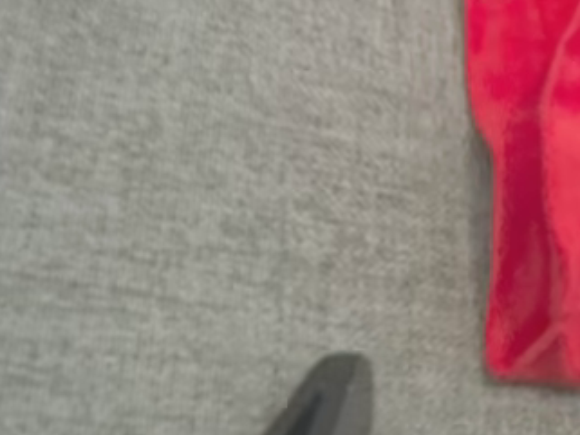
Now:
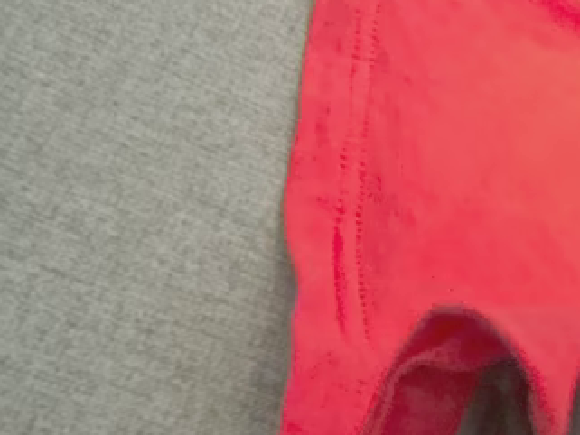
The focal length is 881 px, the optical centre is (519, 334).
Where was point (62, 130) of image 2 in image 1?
out of view
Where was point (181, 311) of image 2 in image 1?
out of view
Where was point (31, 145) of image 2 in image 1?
out of view
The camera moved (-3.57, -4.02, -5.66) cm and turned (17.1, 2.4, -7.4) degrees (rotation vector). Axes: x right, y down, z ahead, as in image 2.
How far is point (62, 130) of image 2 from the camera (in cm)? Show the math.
Match in image 1: out of view, so can't triangulate
Depth ≈ 16.9 cm
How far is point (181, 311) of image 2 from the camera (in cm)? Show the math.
Match in image 1: out of view, so can't triangulate
Depth ≈ 15.9 cm
